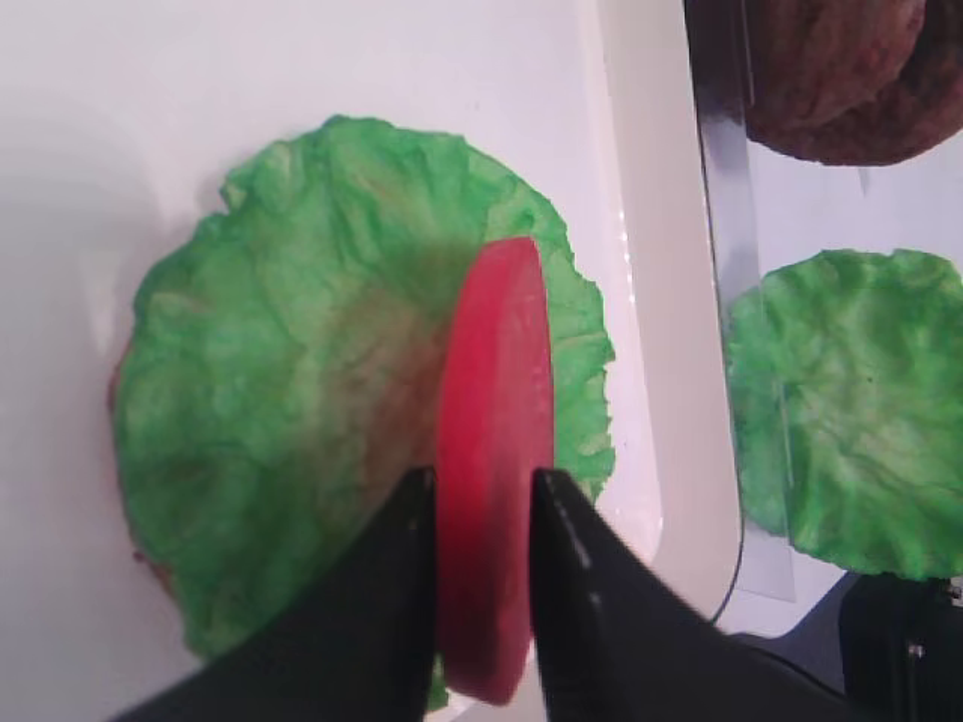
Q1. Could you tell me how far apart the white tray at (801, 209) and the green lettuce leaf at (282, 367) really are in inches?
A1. approximately 10.9 inches

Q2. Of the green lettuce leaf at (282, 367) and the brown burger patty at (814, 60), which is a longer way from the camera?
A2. the brown burger patty

